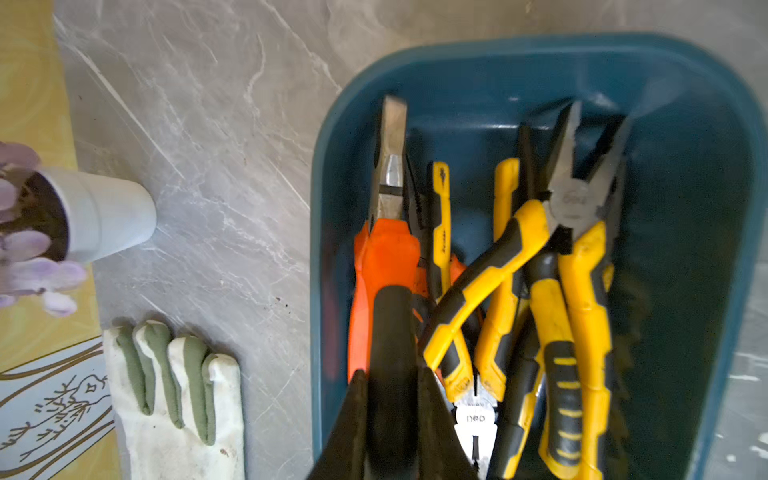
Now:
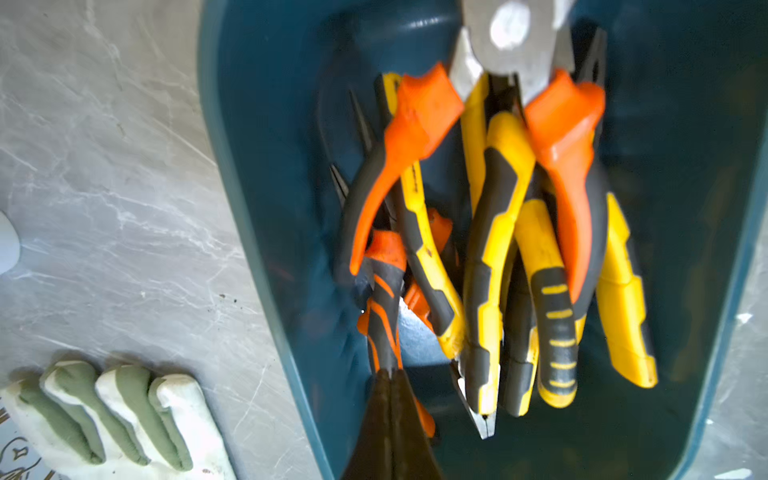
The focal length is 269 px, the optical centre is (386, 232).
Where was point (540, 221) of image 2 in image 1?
[554, 298]
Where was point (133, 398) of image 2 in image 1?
[190, 365]
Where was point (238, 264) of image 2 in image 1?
[296, 276]
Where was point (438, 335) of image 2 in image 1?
[443, 377]
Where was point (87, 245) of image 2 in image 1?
[196, 236]
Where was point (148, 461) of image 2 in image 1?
[182, 425]
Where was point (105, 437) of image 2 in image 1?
[159, 392]
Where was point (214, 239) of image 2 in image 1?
[284, 253]
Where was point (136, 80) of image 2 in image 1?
[264, 132]
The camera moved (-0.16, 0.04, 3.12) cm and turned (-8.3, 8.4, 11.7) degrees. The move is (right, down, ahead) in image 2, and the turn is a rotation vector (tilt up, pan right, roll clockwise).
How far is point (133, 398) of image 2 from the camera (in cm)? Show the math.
In image 1: (190, 365)
Lens distortion: small, but non-square pixels can throw off triangulation
Depth by eye ≈ 18.0 cm
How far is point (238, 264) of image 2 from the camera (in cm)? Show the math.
In image 1: (296, 276)
Lens distortion: small
Without the rotation = (296, 276) rotated by (8.3, -8.4, -11.7) degrees = (259, 260)
Parallax in x = 259 − 238 = 21 px
Pixels from centre = 259 − 386 = -127 px
Depth = (focal length × move right − pixels from centre × move ahead) ÷ parallax = (269 × (-0.16) − (-127) × 3.12) ÷ 21 = (-43.04 − (-396.24)) ÷ 21 = 353.2 ÷ 21 = 16.8 cm
